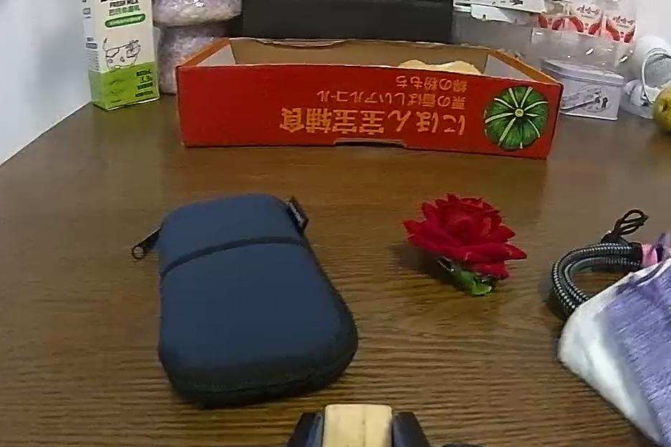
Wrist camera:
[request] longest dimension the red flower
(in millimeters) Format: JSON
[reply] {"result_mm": 58}
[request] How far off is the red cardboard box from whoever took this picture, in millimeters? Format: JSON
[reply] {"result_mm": 406}
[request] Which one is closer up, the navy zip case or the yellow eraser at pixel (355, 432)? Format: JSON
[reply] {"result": "yellow eraser"}
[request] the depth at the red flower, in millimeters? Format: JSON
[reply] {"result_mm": 256}
